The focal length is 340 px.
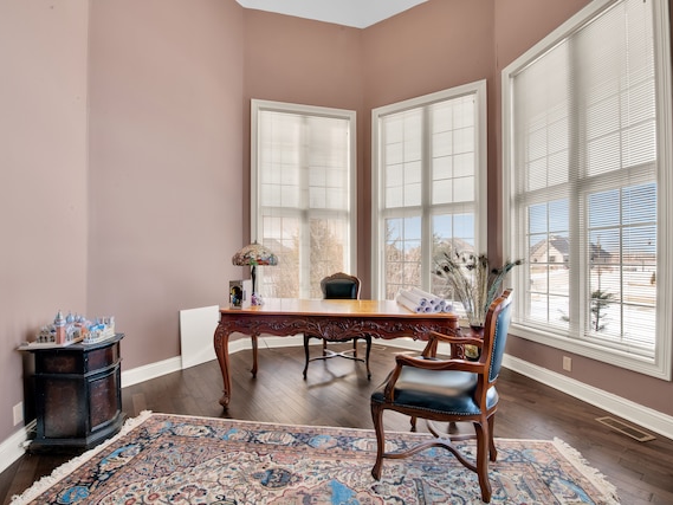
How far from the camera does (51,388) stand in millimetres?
2128

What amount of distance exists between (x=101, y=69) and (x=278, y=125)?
2.08 meters

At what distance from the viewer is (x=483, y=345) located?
168cm

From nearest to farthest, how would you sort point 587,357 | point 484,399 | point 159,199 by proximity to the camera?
point 484,399 < point 587,357 < point 159,199

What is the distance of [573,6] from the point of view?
295 cm

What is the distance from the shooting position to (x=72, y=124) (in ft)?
8.77

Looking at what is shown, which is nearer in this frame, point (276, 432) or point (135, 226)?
point (276, 432)

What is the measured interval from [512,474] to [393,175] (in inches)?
143

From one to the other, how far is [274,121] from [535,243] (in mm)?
3516

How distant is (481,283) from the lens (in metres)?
3.69

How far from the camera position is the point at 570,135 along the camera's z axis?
310cm

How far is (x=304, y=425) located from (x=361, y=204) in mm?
3135

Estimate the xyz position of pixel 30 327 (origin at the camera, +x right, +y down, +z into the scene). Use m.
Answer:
(-2.00, 0.49, 2.22)

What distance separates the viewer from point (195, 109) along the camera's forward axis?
12.6ft

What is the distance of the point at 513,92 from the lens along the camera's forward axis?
146 inches

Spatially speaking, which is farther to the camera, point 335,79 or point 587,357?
point 335,79

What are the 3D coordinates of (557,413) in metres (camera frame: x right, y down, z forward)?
(1.69, 1.23, 2.59)

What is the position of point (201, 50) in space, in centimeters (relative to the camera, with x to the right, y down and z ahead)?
(-155, -233, 391)

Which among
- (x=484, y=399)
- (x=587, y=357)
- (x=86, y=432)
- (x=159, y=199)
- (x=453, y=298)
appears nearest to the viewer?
(x=484, y=399)

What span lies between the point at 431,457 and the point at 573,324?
194cm

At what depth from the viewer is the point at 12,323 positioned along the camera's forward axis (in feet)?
6.80

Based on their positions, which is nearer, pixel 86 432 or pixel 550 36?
pixel 86 432

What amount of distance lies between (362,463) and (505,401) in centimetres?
150
